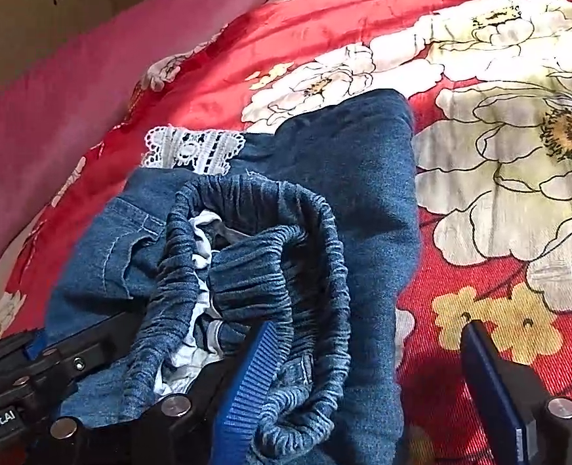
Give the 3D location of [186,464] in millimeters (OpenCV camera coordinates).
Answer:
(-21, 44, 66)

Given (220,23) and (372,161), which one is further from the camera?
(220,23)

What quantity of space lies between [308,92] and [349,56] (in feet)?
0.165

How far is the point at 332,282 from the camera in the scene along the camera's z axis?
4.86 inches

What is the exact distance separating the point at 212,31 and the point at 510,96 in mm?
642

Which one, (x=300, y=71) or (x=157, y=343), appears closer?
(x=157, y=343)

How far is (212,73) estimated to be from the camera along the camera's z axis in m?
0.470

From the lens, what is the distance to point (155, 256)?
0.162 metres

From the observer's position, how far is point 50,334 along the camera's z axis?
0.183 meters

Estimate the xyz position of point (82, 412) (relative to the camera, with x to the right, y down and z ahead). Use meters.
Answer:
(-0.080, 0.066, 0.127)

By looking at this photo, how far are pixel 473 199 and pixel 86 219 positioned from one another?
1.203ft

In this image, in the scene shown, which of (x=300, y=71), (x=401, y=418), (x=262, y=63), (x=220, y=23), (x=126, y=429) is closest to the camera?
(x=126, y=429)

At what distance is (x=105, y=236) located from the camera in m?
0.174

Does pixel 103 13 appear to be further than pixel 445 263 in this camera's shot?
Yes

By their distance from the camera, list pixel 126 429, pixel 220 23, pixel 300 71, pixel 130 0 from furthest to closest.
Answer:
pixel 130 0
pixel 220 23
pixel 300 71
pixel 126 429

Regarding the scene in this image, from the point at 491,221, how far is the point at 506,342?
0.179 ft

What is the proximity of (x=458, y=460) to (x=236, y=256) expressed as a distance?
9.7 centimetres

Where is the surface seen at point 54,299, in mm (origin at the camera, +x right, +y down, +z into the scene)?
(-124, 34, 185)

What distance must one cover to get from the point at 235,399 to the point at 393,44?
0.285 meters

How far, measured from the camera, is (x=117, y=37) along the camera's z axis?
0.624m

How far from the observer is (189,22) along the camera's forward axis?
0.662 m

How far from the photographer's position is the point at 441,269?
14.5 centimetres

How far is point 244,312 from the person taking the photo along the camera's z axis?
0.423 feet
